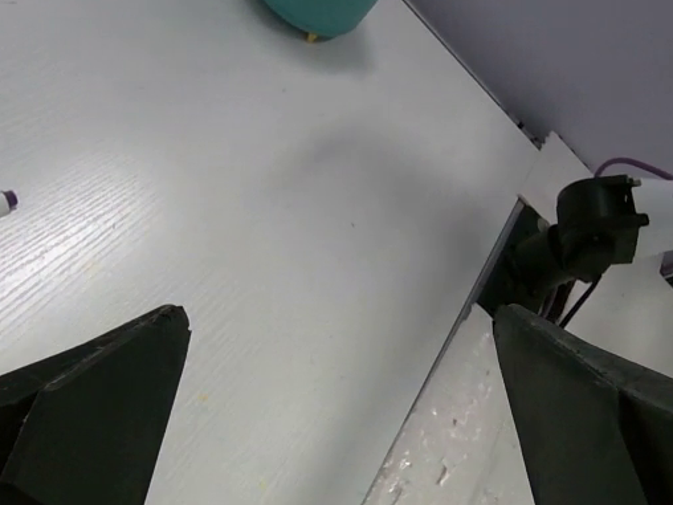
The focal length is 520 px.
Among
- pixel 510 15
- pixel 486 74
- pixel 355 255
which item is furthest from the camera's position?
pixel 486 74

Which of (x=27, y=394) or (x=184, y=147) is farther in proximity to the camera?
(x=184, y=147)

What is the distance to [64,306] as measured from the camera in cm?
33.5

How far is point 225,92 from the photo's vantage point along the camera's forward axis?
480 millimetres

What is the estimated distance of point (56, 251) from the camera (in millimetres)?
347

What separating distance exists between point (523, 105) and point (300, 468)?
25.30 inches

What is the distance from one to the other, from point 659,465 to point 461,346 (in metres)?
0.444

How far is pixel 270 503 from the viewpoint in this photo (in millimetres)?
350

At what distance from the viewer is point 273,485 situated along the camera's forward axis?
355 millimetres

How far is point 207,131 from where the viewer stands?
0.451 metres

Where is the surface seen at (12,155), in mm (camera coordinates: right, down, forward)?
(-219, -65, 358)

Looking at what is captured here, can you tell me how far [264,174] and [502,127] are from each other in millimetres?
404

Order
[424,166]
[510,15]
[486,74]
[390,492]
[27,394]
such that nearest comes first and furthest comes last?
[27,394]
[390,492]
[424,166]
[510,15]
[486,74]

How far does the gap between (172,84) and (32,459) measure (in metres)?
0.420

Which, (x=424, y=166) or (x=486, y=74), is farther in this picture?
(x=486, y=74)

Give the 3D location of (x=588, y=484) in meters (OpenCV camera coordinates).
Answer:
(0.045, 0.041, 0.089)

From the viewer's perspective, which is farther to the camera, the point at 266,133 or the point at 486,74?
the point at 486,74

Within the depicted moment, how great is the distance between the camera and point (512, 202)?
0.652 metres

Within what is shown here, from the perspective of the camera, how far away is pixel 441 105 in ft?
2.164

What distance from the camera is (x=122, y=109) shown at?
16.40 inches

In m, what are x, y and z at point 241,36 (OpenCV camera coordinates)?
(-0.094, -0.215, 0.521)

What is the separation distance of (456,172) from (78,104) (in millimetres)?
402

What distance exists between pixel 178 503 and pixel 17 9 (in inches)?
14.95
